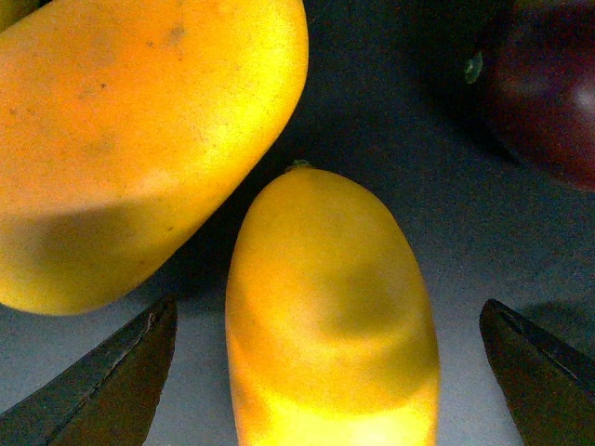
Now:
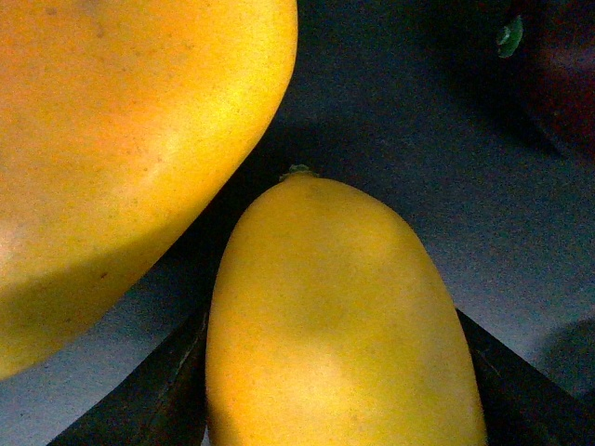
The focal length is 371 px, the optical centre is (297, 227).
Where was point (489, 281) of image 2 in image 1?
[460, 262]
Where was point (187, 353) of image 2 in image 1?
on the gripper
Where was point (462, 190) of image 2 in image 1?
[438, 184]
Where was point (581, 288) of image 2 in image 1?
[540, 273]
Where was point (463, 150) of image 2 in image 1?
[439, 150]
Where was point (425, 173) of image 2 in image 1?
[406, 168]
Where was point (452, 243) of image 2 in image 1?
[428, 229]
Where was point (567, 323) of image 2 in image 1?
[527, 303]
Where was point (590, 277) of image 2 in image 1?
[548, 264]
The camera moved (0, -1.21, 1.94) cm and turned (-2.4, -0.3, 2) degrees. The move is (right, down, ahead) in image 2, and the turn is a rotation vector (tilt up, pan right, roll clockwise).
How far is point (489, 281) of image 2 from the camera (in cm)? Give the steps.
Same point in image 1: (460, 262)
Lens distortion: small
Without the rotation = (460, 262) rotated by (2.4, 0.3, -2) degrees = (463, 241)
Shift in y = 241 - 281 = -40 px
Pixels from centre = 241 - 227 = 14 px
Depth = (focal length · move down - pixels from centre · move ahead) / shift = (371 · (-1.21) - 14 · 1.94) / (-40) = (-448.91 - 27.16) / (-40) = -476.07 / (-40) = 11.9 cm
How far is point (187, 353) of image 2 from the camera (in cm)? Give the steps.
Same point in image 1: it moves with the camera, so can't triangulate
Depth ≈ 7.3 cm
